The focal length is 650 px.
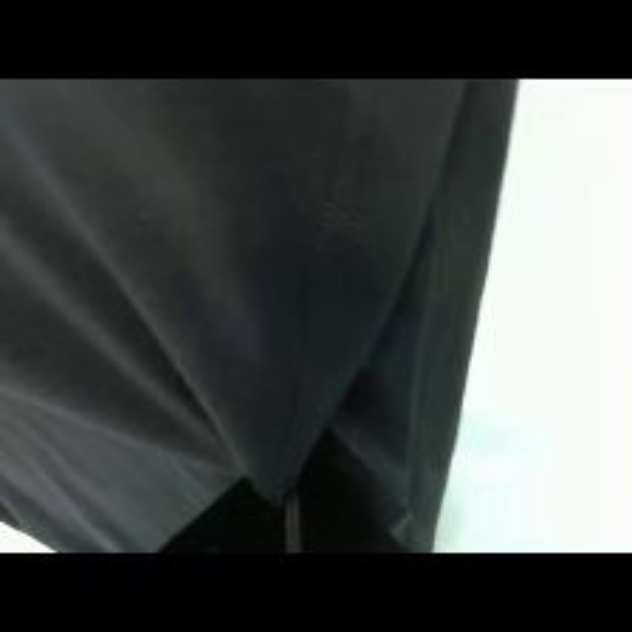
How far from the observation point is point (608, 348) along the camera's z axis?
157 millimetres

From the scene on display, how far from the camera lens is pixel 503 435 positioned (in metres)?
0.190

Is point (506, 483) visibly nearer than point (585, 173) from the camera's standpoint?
No

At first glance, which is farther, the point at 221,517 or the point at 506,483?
the point at 506,483

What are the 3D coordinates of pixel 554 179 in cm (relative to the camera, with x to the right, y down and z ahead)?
(6.1, -3.7, 14.1)

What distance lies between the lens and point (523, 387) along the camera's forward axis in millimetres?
177

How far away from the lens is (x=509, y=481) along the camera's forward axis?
7.85 inches

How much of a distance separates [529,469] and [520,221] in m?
0.080

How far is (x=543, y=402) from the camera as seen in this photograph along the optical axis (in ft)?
0.577

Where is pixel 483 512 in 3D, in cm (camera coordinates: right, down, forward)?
(6.9, 5.3, 21.4)

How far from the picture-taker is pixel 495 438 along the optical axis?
0.632 feet

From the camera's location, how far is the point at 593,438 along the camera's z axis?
0.174m

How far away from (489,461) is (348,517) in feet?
0.232

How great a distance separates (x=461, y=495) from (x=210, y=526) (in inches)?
4.18

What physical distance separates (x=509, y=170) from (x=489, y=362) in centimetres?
5.5

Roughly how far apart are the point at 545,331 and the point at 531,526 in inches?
2.95

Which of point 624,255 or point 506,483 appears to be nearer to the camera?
point 624,255

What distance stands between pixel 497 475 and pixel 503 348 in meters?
0.049

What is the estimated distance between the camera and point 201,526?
0.463 feet

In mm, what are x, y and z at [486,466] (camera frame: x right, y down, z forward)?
(66, 36, 201)

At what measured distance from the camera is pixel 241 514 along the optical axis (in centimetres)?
14.8
